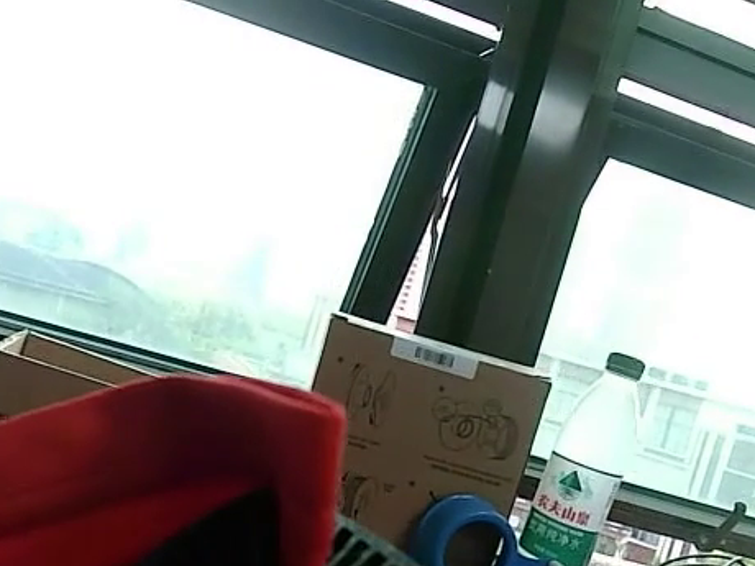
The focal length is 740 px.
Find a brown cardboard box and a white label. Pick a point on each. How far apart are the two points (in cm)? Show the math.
Brown cardboard box: pixel (443, 417), depth ~ 56.5 cm
White label: pixel (447, 360), depth ~ 56.1 cm
Difference across the image ~ 4.4 cm
Depth difference = 56.5 - 56.1 = 0.4 cm
Straight-line distance = sqrt(difference across the image**2 + depth difference**2) = sqrt(4.4**2 + 0.4**2) = 4.4 cm
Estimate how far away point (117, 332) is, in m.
0.887
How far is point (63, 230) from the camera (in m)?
0.863
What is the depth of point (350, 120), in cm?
88.4
